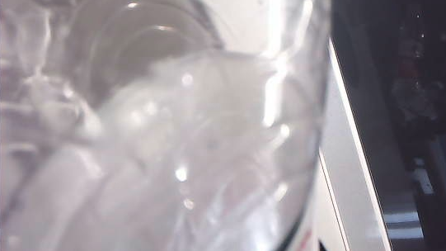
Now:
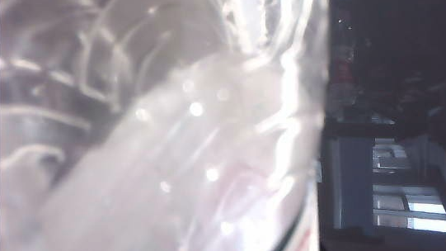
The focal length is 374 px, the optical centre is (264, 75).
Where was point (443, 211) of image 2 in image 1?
out of view
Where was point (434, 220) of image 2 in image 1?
out of view
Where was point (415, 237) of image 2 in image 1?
out of view
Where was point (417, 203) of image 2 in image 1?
out of view
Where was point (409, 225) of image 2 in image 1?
out of view
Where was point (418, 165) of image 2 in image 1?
out of view
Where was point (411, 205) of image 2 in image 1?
out of view
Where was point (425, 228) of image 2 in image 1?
out of view
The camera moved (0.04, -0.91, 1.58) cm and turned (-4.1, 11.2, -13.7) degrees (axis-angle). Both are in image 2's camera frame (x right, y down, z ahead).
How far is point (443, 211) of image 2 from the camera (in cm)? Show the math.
Match in image 1: out of view, so can't triangulate
Estimated depth ≈ 47.2 cm
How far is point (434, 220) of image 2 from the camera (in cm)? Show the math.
Match in image 1: out of view, so can't triangulate
Estimated depth ≈ 47.5 cm
